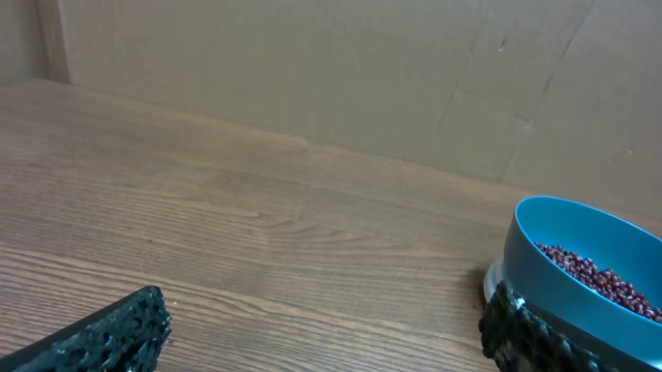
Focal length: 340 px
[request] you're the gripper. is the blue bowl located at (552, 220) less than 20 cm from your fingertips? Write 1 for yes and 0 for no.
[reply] 0
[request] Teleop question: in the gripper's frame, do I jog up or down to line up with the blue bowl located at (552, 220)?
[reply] down
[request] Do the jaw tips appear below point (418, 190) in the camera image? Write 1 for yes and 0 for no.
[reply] 1
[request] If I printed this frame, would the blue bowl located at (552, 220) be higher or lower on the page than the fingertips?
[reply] higher
